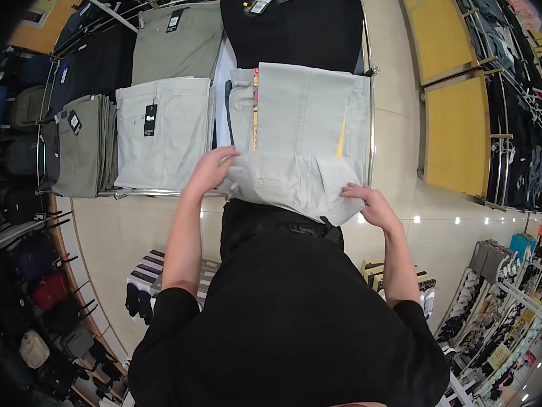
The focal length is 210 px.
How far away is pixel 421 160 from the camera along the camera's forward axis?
3.845 ft

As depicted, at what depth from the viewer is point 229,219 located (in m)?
0.538

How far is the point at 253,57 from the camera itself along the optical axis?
1.334ft

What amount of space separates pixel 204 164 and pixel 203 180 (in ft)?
0.115

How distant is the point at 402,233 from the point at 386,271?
0.303 ft

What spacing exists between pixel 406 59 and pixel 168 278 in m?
1.853

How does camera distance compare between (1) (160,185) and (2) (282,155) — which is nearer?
(2) (282,155)

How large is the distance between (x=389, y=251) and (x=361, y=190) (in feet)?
0.494

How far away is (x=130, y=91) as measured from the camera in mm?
504

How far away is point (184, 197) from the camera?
0.379 meters

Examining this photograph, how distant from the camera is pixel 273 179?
51.6 cm

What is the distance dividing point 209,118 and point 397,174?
1.267 meters

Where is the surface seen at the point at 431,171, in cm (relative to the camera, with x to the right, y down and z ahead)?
(103.9, -20.9, 104.6)

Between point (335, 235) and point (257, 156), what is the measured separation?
0.915 ft

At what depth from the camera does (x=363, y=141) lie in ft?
1.723

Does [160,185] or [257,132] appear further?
[160,185]

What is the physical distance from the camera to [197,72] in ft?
1.743

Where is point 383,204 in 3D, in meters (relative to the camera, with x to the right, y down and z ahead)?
(0.236, 0.002, 0.393)

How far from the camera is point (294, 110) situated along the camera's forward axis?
0.478 meters

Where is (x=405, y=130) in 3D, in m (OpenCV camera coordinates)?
(0.953, -0.526, 1.188)

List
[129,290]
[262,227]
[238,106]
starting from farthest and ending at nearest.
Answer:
[129,290] → [238,106] → [262,227]

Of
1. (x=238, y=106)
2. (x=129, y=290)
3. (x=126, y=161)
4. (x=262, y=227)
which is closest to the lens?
(x=262, y=227)

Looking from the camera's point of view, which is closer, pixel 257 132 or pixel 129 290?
pixel 257 132
